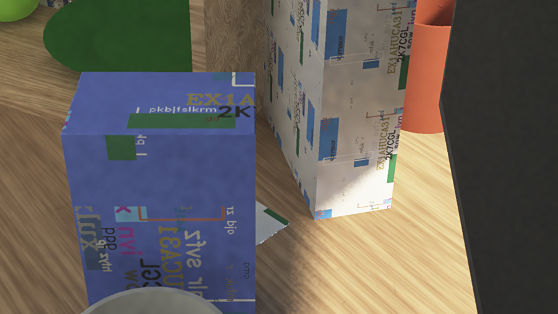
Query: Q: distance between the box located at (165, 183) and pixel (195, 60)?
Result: 8.1 in.
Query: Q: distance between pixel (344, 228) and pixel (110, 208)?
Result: 8.7 in.
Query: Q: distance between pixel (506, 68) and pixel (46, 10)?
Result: 24.0 in.
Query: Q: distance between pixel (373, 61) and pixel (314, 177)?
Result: 4.0 in.
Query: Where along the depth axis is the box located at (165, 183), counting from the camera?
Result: 16.6 in.
